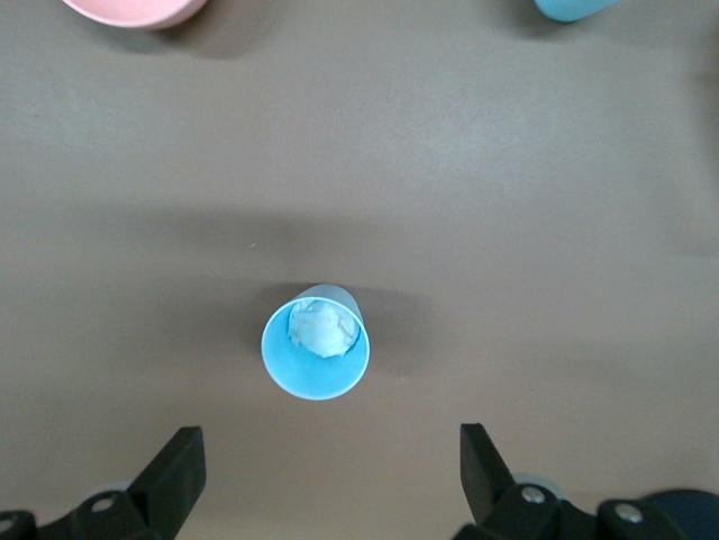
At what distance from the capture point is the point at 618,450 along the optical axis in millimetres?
401

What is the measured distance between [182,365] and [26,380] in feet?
0.501

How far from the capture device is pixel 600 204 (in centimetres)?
35.2

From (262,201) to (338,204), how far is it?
0.064 m

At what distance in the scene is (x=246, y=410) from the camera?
0.404 m

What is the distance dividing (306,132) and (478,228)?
16.1 centimetres

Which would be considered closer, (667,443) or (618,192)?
(618,192)

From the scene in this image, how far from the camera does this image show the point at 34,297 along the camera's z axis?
0.386 m

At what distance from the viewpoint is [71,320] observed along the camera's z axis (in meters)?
0.390

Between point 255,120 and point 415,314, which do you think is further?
point 415,314

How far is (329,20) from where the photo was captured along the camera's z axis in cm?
32.9

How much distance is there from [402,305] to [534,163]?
0.158 metres

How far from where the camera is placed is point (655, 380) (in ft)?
1.261

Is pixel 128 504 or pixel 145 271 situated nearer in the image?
pixel 128 504

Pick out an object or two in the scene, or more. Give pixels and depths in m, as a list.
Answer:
- cup (316, 342): 0.369 m

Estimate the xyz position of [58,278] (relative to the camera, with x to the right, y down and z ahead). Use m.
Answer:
(-0.268, 0.006, 0.381)

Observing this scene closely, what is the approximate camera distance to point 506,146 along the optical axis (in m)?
0.345

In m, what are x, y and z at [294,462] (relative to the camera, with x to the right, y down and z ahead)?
(-0.064, 0.183, 0.414)
